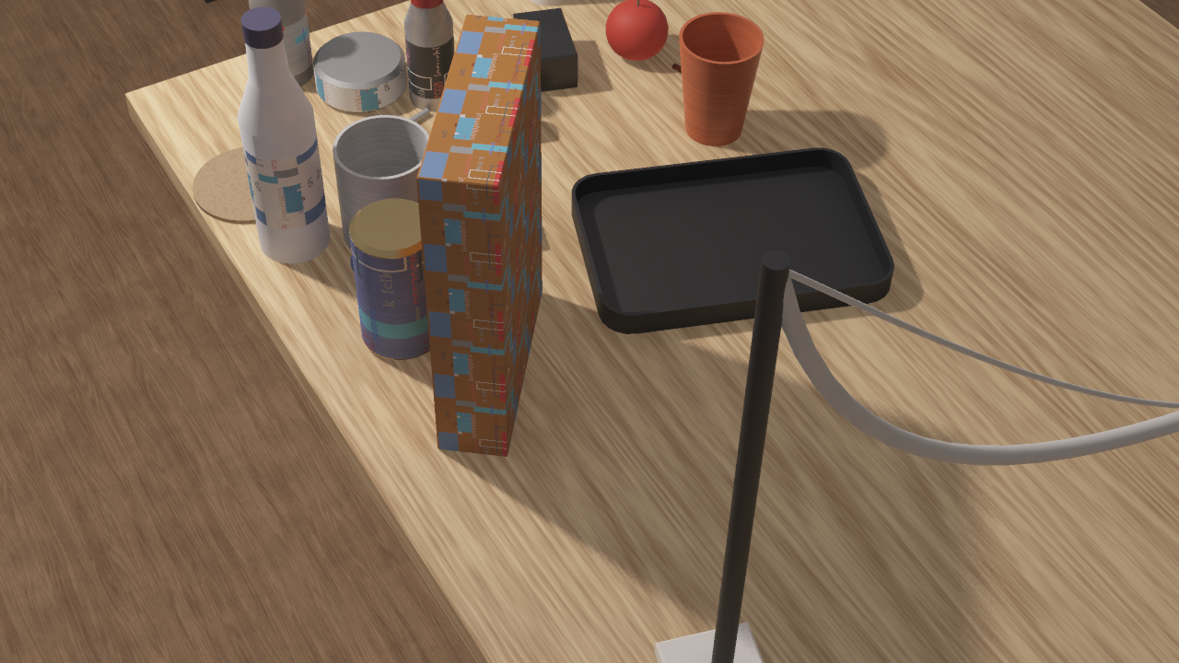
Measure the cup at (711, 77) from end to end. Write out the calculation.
Real size ≈ 11.8 cm
Endpoints: (695, 141), (728, 13)
Size in the image = sqrt((728 - 695)^2 + (141 - 13)^2) = 132 px
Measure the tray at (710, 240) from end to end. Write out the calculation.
Real size ≈ 25.8 cm
Endpoints: (583, 257), (874, 220)
Size in the image = sqrt((874 - 583)^2 + (257 - 220)^2) = 293 px
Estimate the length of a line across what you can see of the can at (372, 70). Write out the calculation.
Real size ≈ 8.2 cm
Endpoints: (315, 77), (405, 67)
Size in the image = sqrt((405 - 315)^2 + (77 - 67)^2) = 91 px
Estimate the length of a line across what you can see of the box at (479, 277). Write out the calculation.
Real size ≈ 32.7 cm
Endpoints: (477, 16), (481, 453)
Size in the image = sqrt((481 - 477)^2 + (453 - 16)^2) = 437 px
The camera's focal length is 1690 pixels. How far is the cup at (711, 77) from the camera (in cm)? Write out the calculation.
Distance = focal length * real size / size in the image = 1690 * 11.8 / 132 = 151.1 cm
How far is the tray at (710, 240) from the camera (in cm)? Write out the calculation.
Distance = focal length * real size / size in the image = 1690 * 25.8 / 293 = 148.8 cm
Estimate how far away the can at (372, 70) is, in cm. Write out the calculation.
Distance = focal length * real size / size in the image = 1690 * 8.2 / 91 = 152.3 cm
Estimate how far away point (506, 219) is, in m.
1.142
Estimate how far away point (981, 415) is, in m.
1.328
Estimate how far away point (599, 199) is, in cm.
148.8
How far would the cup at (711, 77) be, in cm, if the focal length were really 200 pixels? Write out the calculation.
Distance = focal length * real size / size in the image = 200 * 11.8 / 132 = 17.9 cm
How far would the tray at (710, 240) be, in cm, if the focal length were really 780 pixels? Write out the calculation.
Distance = focal length * real size / size in the image = 780 * 25.8 / 293 = 68.7 cm
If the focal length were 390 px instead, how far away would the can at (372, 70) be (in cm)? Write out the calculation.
Distance = focal length * real size / size in the image = 390 * 8.2 / 91 = 35.1 cm
